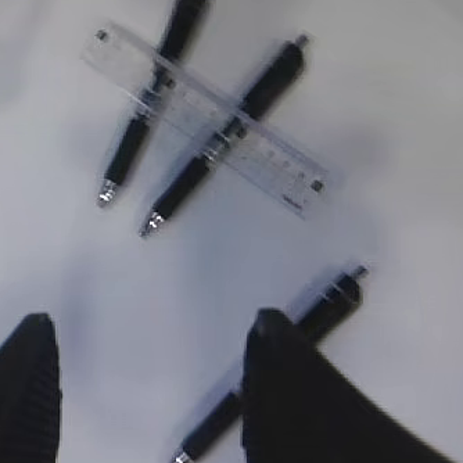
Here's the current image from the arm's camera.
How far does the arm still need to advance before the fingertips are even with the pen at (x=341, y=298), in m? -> 0.192m
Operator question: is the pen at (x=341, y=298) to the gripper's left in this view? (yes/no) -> No
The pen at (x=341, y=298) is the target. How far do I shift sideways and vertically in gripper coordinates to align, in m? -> 0.104m to the right, 0.123m down
